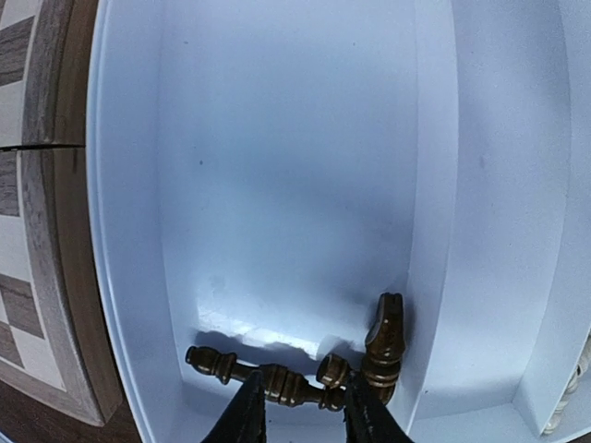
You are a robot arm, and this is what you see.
For this image, determine the depth of the board at (x=37, y=231). Tell me briefly.
=> Maybe 9.6 centimeters.
The board at (x=37, y=231) and the tray at (x=277, y=185): distance? Tell me briefly.
=> roughly 10.1 centimeters
Q: distance between the spot at (x=70, y=170) and the spot at (x=70, y=200)? Answer in a sentence.
=> They're about 1.3 centimeters apart.
What's the distance to the tray at (x=277, y=185) from the camera position? Tell me briefly.
=> 11.2 centimeters from the camera.
distance from the spot at (x=109, y=401) to the spot at (x=74, y=425)? Answer in a sentence.
=> That's roughly 8.6 centimeters.
As seen in the photo, which lies farther from the camera: the spot at (x=321, y=377) or the spot at (x=74, y=425)? Answer in a sentence.
=> The spot at (x=74, y=425) is the farther one.
Are the camera and the spot at (x=525, y=375) separated by more than 30 centimeters? Write 1 for yes and 0 for no.
=> 0
